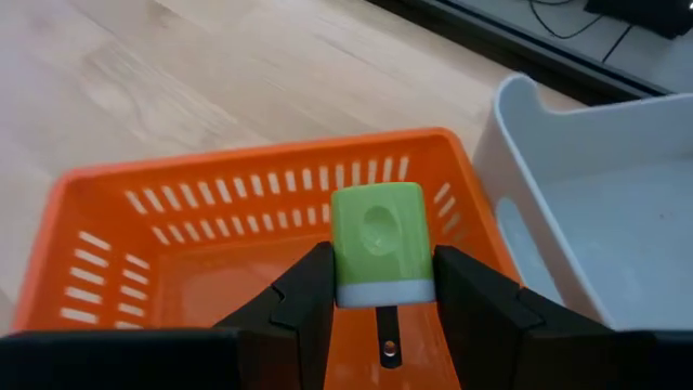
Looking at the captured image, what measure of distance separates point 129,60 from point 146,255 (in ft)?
0.512

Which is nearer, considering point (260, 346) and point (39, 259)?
point (260, 346)

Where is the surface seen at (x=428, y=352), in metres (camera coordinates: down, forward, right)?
(0.067, 0.152, 0.034)

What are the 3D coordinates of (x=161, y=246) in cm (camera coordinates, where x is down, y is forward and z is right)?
(2.3, 16.7, -9.0)

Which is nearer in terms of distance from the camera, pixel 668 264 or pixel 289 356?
pixel 289 356

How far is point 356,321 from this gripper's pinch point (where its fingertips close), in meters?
0.062

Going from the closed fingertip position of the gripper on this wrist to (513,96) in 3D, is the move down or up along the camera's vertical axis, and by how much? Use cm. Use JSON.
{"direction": "up", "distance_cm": 5.8}

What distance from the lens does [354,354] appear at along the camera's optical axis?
0.495ft

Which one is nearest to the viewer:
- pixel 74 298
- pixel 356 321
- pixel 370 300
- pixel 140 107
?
pixel 370 300

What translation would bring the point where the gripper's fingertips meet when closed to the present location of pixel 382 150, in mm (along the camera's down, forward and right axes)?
(-38, 36, 3)

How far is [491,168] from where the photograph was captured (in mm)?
128

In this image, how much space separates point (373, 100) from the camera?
0.231 metres

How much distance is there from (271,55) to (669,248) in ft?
0.877

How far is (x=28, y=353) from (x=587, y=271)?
21.0 centimetres

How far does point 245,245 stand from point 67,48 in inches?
8.10

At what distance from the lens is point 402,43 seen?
26.2 centimetres

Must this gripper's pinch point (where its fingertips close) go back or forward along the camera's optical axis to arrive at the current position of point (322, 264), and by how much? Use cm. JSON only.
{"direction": "back", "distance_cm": 2.2}

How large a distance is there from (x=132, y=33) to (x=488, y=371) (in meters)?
0.305

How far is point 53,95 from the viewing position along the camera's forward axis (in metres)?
0.221

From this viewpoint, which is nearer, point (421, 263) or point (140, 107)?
point (421, 263)

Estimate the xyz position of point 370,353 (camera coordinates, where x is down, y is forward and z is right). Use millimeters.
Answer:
(68, 151, 9)

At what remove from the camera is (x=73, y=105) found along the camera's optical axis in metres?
0.218

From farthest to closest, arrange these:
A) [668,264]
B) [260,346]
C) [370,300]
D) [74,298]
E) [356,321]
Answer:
[668,264], [356,321], [74,298], [370,300], [260,346]

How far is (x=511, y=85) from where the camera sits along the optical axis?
0.131m

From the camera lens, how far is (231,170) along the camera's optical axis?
0.139 m

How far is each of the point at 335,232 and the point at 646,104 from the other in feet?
0.545

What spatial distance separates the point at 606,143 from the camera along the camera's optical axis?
183 mm
